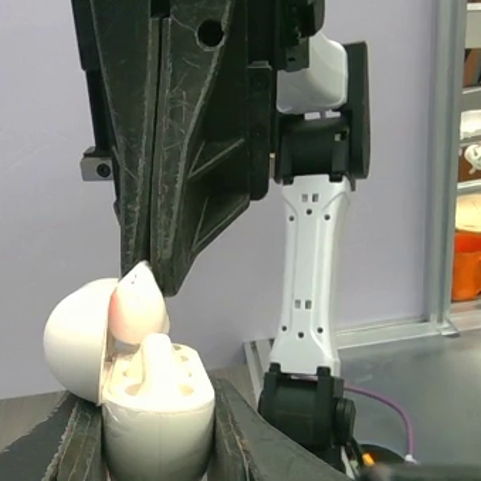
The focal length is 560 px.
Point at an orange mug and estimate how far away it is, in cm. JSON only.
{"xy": [473, 253], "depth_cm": 83.3}
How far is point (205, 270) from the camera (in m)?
0.821
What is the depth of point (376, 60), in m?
0.679
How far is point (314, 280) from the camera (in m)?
0.524
